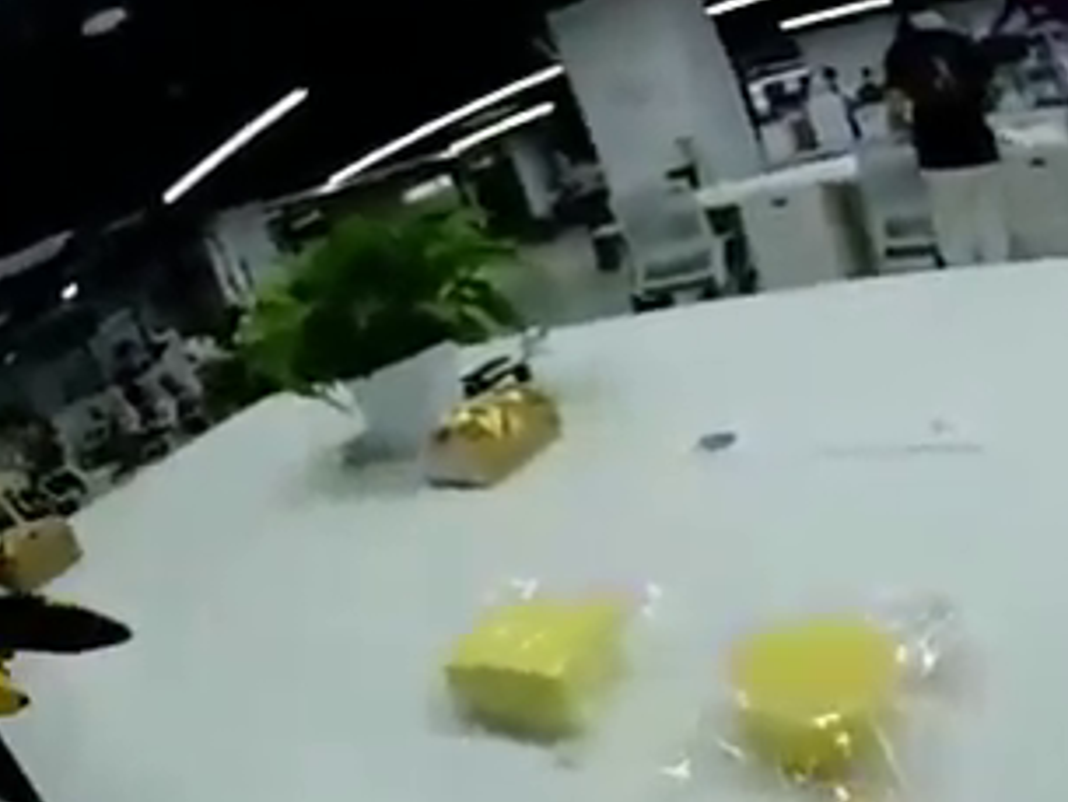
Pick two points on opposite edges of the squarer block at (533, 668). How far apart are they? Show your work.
Physical span ≈ 10.2 cm
Opposite edges: (446, 668), (621, 668)
Apparent span = 621 - 446 = 175 px
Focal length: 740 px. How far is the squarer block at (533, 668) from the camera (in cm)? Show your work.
Depth = focal length · physical span / apparent span = 740 · 10.2 / 175 = 43.1 cm
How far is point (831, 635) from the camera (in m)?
0.322
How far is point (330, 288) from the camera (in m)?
0.885
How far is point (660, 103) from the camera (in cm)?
460.4
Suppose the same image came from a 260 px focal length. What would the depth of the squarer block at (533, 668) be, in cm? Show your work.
Depth = focal length · physical span / apparent span = 260 · 10.2 / 175 = 15.2 cm
